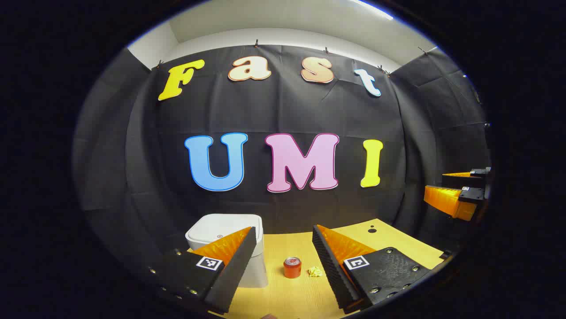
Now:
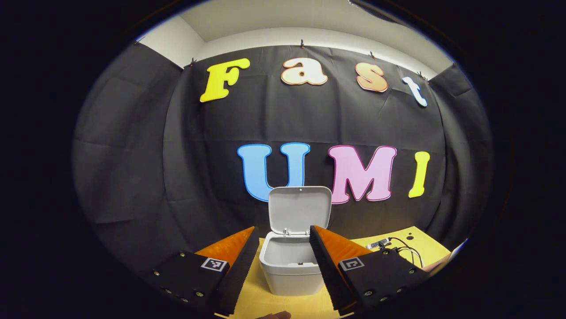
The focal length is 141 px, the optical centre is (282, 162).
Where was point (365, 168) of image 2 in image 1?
[304, 155]
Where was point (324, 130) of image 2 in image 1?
[261, 120]
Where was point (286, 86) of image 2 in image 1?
[231, 82]
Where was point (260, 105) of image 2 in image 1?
[206, 101]
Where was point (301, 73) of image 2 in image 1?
[247, 70]
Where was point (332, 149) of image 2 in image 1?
[269, 137]
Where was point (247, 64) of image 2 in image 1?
[202, 65]
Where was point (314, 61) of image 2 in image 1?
[262, 58]
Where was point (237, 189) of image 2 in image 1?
[186, 180]
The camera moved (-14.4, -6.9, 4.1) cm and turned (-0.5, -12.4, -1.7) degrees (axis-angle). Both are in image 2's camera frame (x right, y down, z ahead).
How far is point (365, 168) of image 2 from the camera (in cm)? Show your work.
Match in image 1: (304, 155)
Lens distortion: too large to triangulate
Estimated depth: about 58.5 cm
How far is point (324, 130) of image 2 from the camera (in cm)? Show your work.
Match in image 1: (261, 120)
Lens distortion: too large to triangulate
Estimated depth: about 61.5 cm
